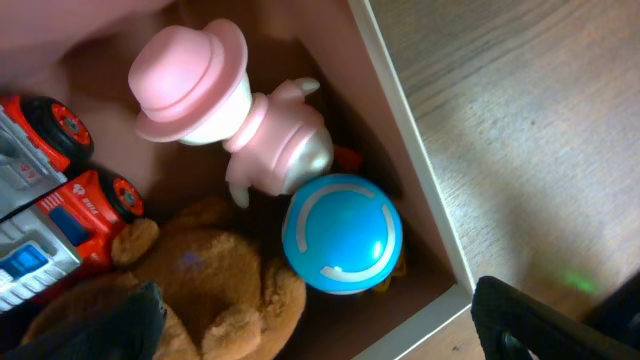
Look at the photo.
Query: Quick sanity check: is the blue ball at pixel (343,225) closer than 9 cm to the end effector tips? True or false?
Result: True.
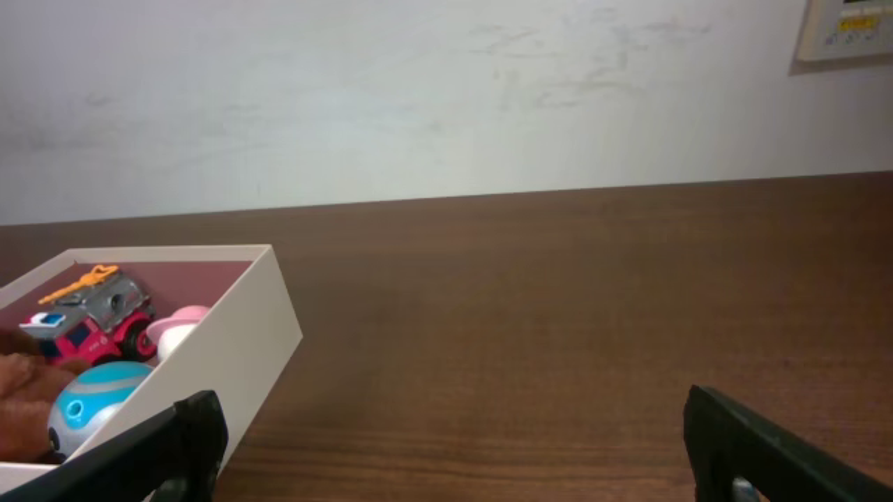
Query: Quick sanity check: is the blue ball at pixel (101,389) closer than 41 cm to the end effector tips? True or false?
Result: True.
